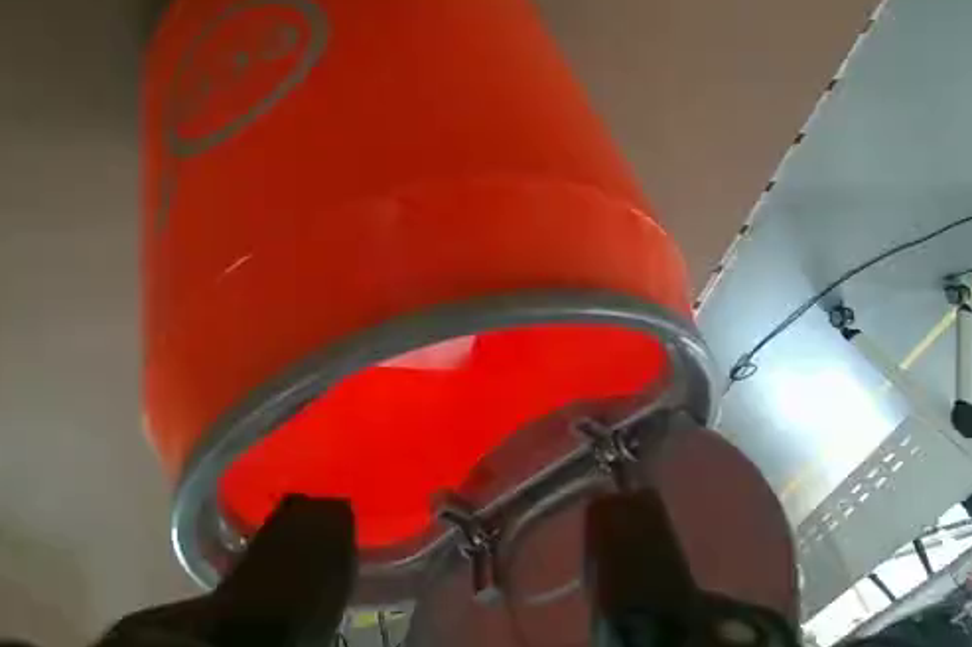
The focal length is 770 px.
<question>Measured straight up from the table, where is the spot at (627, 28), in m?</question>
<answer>0.000</answer>
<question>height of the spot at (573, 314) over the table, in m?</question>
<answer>0.203</answer>
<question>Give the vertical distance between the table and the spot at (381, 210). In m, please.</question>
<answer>0.169</answer>
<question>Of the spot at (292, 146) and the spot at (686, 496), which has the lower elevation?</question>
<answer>spot at (292, 146)</answer>
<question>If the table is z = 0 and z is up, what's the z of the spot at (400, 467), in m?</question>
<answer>0.155</answer>
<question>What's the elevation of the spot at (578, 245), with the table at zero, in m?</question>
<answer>0.184</answer>
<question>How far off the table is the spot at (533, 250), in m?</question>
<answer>0.186</answer>
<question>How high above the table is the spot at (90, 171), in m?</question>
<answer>0.000</answer>
